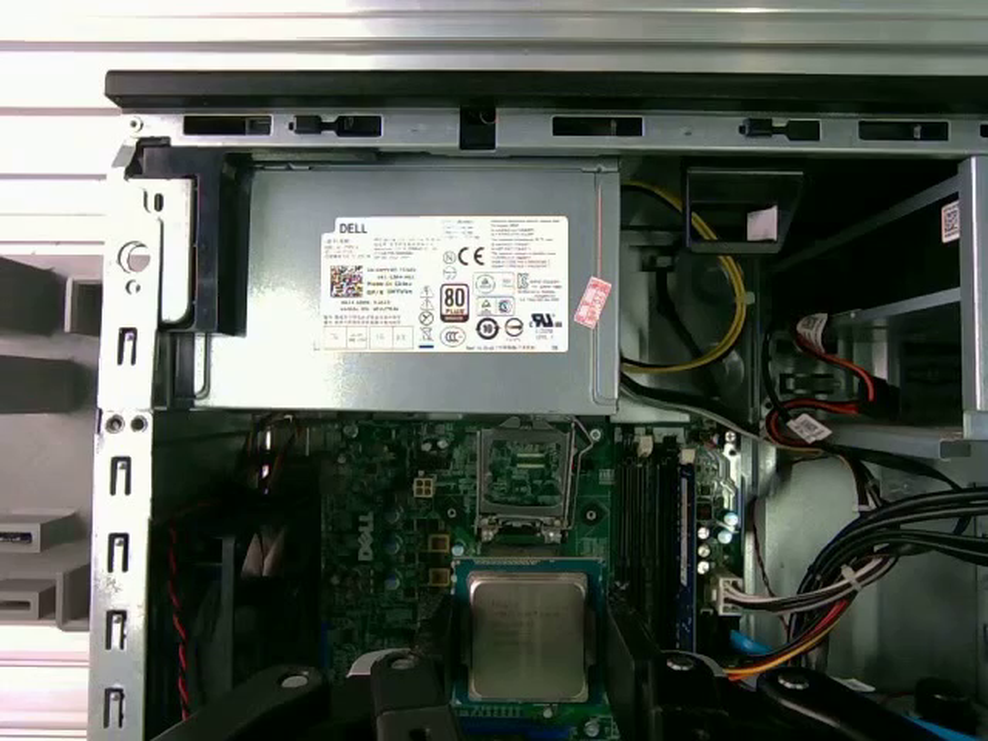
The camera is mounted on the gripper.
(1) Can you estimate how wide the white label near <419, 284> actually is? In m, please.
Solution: Something like 0.043 m.
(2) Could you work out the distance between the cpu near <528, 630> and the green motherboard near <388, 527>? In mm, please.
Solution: Roughly 192 mm in a straight line.
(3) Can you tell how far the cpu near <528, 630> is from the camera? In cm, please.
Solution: The cpu near <528, 630> sits about 15.1 cm away.
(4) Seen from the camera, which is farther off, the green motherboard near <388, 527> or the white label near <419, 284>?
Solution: Probably the green motherboard.
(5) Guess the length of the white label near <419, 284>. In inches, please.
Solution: close to 3.0 in
